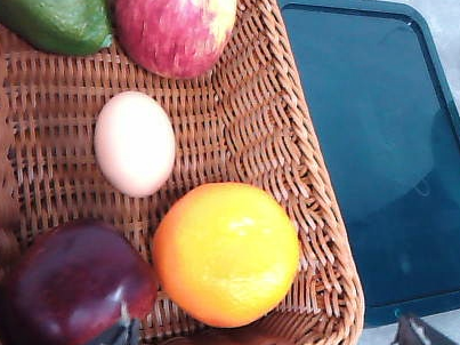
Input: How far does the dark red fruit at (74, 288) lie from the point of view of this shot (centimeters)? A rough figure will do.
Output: 22
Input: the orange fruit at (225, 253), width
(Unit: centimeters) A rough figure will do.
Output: 7
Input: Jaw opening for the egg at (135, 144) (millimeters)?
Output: 43
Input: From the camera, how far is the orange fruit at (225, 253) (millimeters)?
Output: 253
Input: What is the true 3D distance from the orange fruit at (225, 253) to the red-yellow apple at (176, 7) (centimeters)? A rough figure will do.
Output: 14
